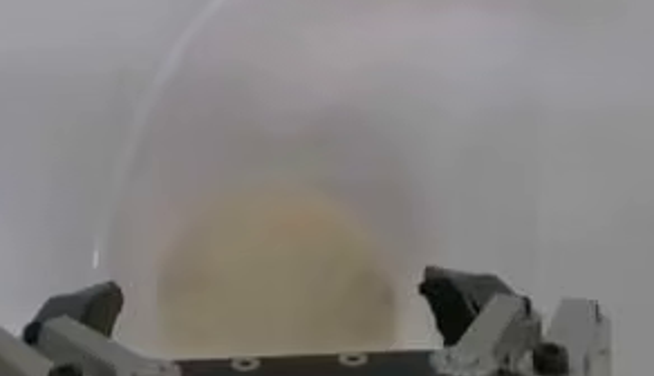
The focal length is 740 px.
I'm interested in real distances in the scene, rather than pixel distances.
Based on this photo, what's the distance between the spot at (536,86) and the spot at (234,19)? Answer: ~106 millimeters
Based on this photo, what's the distance between the spot at (375,1) and the spot at (366,139)? Answer: ~48 millimeters
Based on this photo, what's the distance between the spot at (348,126) and the spot at (352,146)? Answer: ~7 millimeters
